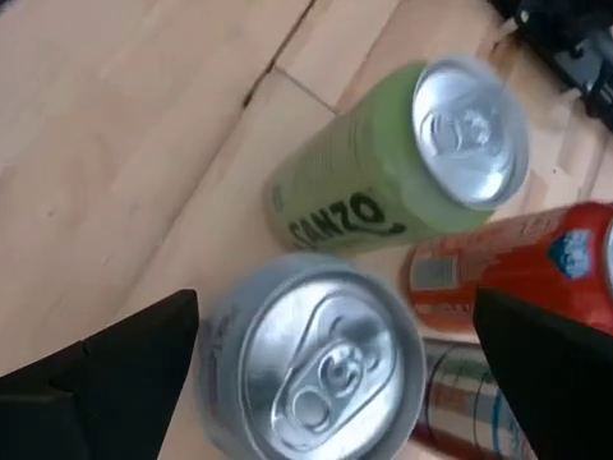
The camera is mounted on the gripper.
Relative to where the hand is now, is the light green can at (401, 179) left or right?
=> right
What's the image-vertical offset of the light green can at (401, 179) from the gripper's line in the wrist camera in centimeters? Round it.
=> 2 cm up
how far till the fingertips are even with the light green can at (401, 179)
(Unit: centimeters) Round it.
=> ~4 cm
